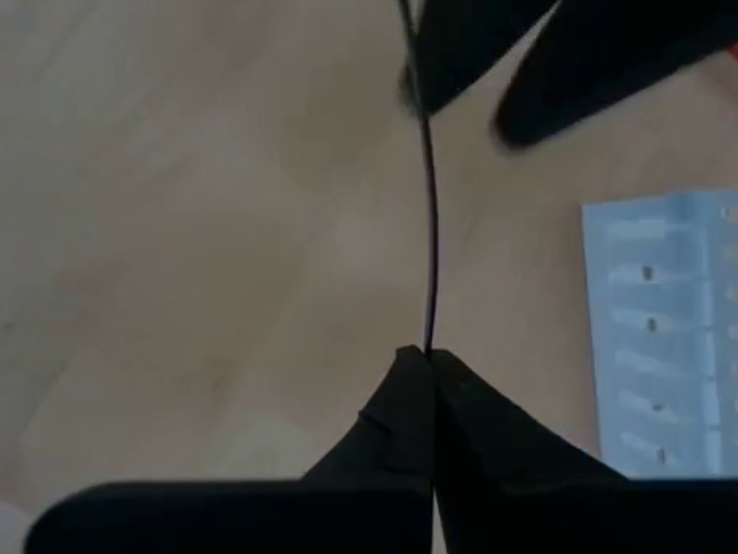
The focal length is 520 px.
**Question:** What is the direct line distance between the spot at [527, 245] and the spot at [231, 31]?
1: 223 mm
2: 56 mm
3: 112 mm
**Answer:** 3

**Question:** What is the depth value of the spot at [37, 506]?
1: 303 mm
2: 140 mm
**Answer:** 2

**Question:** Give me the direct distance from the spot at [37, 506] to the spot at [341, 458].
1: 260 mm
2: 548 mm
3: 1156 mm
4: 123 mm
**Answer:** 4

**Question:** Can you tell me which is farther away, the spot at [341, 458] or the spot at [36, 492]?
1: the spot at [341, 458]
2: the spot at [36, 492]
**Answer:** 2

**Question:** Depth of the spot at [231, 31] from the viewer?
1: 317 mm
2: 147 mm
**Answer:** 2

